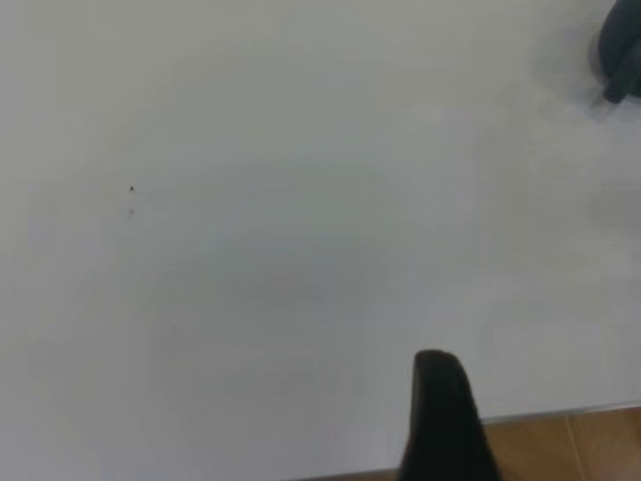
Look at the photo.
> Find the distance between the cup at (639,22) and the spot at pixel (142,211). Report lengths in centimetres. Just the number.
40.6
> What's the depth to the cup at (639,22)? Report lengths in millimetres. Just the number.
523
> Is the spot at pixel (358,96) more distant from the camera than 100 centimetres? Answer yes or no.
No
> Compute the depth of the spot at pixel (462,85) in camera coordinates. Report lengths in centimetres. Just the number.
58.8
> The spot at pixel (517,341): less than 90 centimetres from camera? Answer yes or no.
Yes
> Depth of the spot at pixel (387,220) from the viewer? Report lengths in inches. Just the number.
21.0
